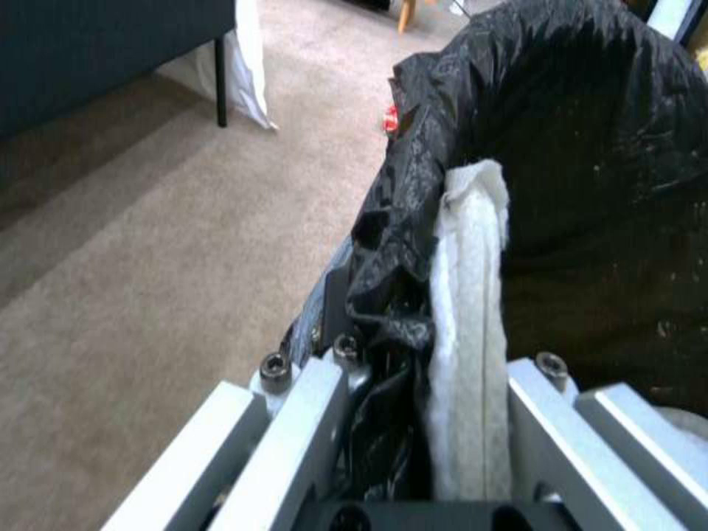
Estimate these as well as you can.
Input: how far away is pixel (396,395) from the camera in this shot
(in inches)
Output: About 3.5 inches.
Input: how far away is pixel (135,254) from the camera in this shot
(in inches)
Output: About 25.2 inches.
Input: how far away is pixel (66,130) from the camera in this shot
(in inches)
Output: About 32.7 inches.
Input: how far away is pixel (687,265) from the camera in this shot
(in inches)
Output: About 6.9 inches.
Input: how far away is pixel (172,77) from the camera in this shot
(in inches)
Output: About 43.0 inches.
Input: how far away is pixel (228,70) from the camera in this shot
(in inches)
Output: About 38.0 inches.
